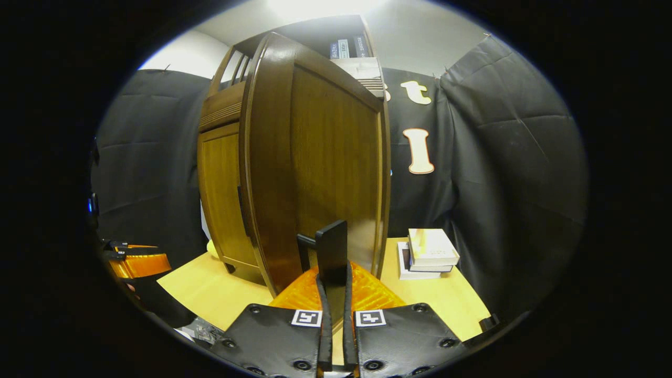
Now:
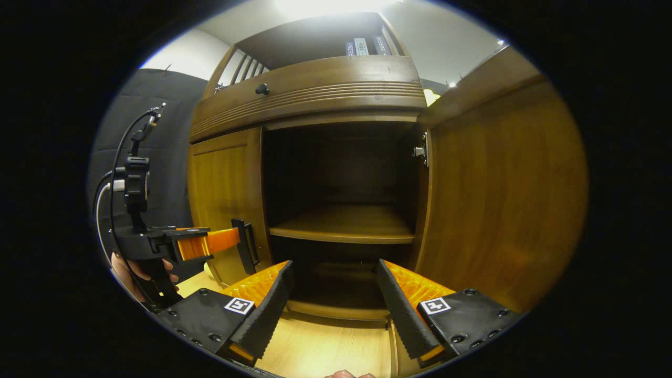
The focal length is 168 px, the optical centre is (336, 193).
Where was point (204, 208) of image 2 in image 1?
[213, 185]
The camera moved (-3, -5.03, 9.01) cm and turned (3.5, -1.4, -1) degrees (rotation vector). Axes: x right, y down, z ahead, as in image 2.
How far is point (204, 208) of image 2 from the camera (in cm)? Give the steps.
In image 1: (213, 185)
Lens distortion: too large to triangulate
Depth ≈ 31.1 cm
